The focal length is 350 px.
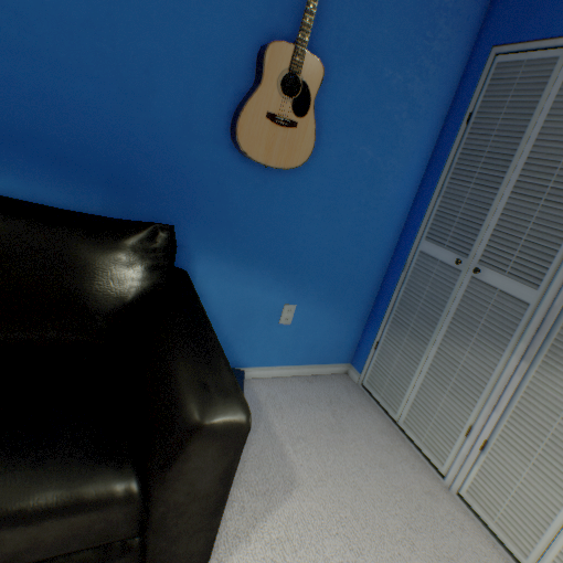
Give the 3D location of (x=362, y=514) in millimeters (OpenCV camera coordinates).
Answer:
(348, 988, 1533)

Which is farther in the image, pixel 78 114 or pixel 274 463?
pixel 274 463

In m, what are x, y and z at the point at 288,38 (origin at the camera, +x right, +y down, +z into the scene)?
(0.03, -1.03, 1.45)

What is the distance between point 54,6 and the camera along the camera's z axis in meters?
1.15

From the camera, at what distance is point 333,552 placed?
4.46 feet

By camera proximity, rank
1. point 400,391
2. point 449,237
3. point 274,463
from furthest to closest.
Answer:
point 400,391 → point 449,237 → point 274,463

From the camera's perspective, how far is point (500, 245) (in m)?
1.63

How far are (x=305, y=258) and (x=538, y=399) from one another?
123cm

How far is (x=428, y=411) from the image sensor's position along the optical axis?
1.92m

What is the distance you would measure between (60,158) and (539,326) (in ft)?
6.65

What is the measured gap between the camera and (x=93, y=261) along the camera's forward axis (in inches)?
45.6

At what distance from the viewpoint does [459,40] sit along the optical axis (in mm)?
1765

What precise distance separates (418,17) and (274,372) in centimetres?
206

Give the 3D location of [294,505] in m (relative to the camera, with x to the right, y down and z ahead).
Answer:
(0.06, 0.92, 1.49)

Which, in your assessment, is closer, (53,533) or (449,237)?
(53,533)

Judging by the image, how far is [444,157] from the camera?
1924mm

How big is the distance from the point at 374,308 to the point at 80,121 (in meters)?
1.87

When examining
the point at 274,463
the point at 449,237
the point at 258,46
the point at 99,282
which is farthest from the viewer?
the point at 449,237

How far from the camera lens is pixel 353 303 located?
2.27 meters

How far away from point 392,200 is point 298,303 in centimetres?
82

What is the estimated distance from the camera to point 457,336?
1.79 m

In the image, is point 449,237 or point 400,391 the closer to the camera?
point 449,237

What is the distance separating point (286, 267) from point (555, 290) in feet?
4.01
